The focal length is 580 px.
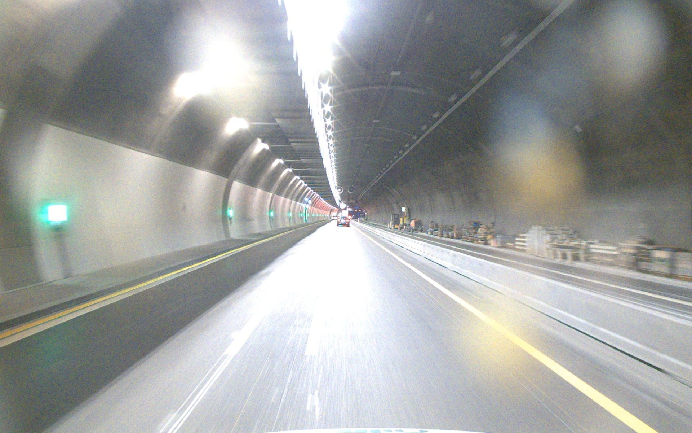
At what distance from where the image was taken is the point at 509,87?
24.8m

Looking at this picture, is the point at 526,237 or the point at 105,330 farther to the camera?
the point at 526,237

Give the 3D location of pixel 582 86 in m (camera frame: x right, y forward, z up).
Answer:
(8.03, 20.23, 4.19)

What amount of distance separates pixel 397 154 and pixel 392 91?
26602 mm

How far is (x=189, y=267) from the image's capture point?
52.5 ft

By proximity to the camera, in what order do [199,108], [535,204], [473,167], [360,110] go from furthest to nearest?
[473,167] > [360,110] > [535,204] > [199,108]

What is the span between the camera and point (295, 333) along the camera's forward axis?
7587 mm

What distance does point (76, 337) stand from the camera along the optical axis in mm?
7185

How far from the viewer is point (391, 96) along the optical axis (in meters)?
33.2

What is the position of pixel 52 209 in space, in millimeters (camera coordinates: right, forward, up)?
(-6211, 12070, 65)

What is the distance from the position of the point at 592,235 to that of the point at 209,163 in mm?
16584

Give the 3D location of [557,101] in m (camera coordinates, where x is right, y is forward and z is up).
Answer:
(8.05, 22.81, 4.14)

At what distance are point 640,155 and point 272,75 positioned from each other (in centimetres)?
1291

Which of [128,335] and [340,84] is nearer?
[128,335]

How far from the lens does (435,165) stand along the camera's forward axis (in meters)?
51.2

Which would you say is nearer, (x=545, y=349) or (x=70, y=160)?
(x=545, y=349)

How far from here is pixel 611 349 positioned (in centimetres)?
699

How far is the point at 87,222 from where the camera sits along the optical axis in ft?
45.0

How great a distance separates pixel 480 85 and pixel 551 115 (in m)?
3.42

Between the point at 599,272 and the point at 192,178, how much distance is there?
49.7ft

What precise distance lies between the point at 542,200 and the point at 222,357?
2732 cm

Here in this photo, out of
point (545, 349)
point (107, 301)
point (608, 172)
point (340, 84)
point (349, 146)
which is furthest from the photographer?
point (349, 146)

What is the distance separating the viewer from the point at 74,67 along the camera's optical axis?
37.0 ft
